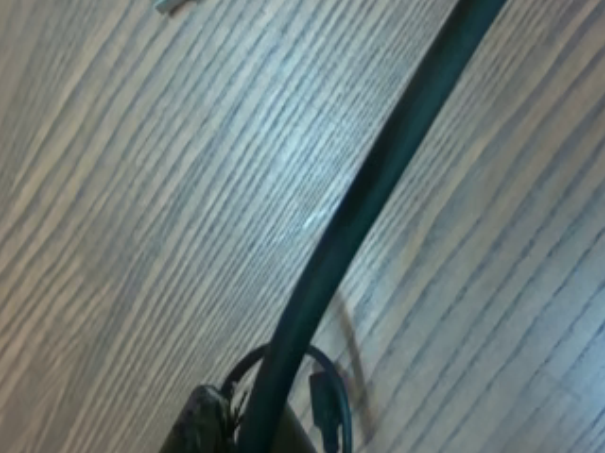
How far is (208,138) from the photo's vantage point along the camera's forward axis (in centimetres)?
26.7

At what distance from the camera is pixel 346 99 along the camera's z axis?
0.254 metres

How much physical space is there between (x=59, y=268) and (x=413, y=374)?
172 millimetres

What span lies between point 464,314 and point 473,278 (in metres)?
0.016

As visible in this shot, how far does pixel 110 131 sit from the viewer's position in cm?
27.4

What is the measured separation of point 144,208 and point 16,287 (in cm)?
8.3

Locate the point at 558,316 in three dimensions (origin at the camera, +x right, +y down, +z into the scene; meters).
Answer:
(0.102, 0.036, 0.256)

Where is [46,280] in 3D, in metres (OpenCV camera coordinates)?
(-0.126, 0.026, 0.293)

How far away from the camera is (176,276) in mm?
281

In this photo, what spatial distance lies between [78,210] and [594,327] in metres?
0.229

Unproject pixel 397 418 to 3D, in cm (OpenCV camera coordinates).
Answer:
(4.1, 8.3, 27.5)

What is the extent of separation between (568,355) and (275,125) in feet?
0.498

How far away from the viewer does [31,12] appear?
27.1 centimetres

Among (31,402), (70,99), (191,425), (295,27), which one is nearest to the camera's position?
(191,425)

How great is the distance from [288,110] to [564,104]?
108 mm

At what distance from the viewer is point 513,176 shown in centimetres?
24.9

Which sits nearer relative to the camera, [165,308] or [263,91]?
[263,91]

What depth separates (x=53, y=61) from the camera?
27.3 cm

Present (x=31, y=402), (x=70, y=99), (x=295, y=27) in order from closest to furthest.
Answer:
1. (x=295, y=27)
2. (x=70, y=99)
3. (x=31, y=402)

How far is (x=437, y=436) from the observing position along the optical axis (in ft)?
0.896

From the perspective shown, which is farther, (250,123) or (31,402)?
(31,402)

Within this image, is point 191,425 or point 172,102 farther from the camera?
point 172,102

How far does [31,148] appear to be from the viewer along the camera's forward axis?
0.926 feet
